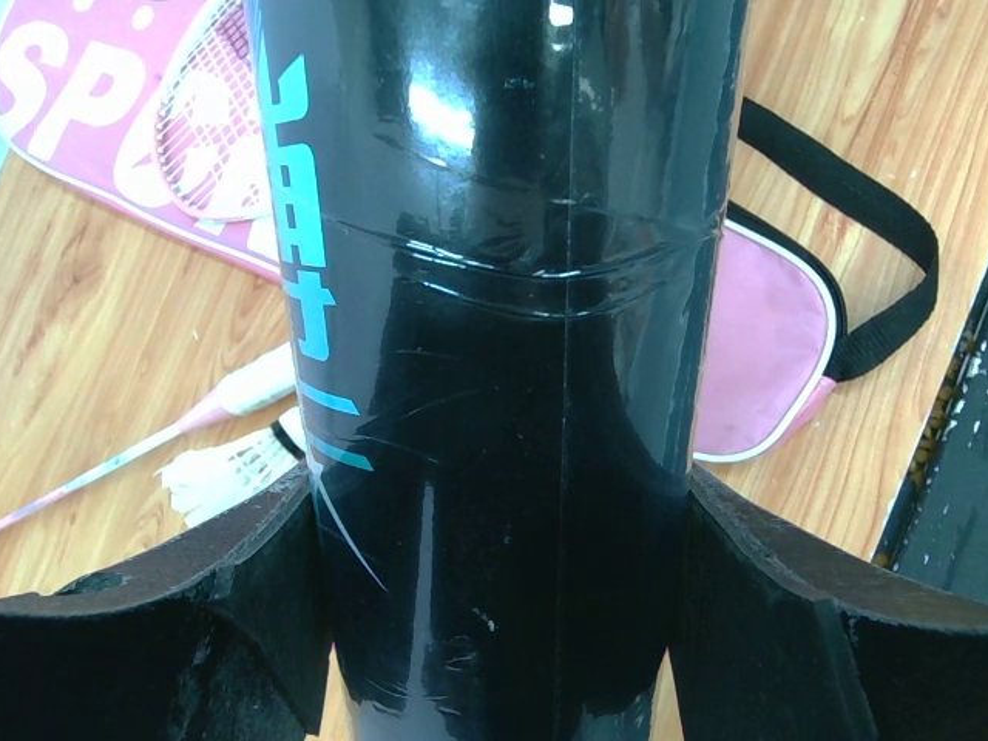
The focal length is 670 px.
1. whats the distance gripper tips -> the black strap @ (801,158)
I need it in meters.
0.240 m
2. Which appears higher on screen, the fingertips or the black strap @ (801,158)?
the black strap @ (801,158)
